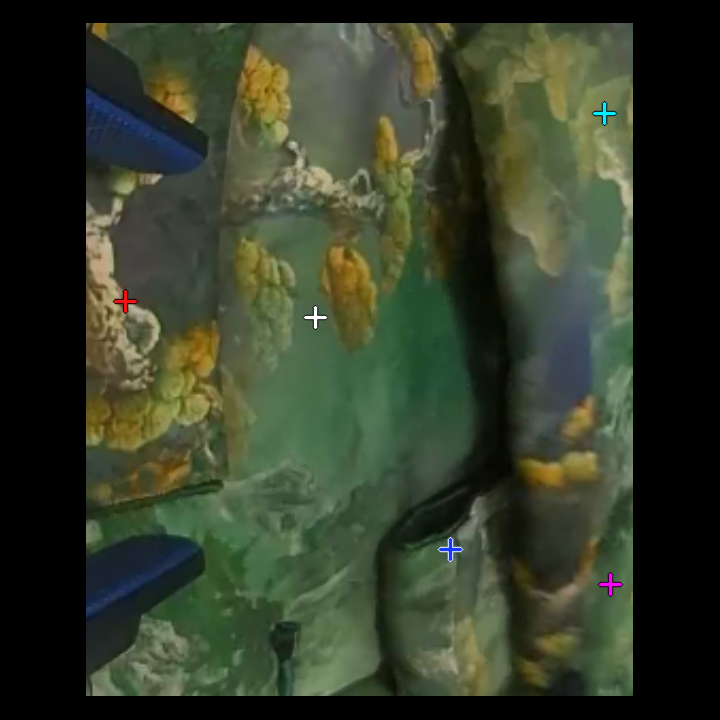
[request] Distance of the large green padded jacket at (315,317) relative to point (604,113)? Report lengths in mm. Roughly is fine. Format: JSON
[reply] {"value_mm": 140}
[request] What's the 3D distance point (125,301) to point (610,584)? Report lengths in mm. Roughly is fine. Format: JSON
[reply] {"value_mm": 247}
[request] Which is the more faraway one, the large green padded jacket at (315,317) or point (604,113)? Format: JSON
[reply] {"value": "point (604,113)"}
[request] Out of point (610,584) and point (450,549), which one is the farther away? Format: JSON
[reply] {"value": "point (610,584)"}
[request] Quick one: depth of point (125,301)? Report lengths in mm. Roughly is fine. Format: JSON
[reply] {"value_mm": 126}
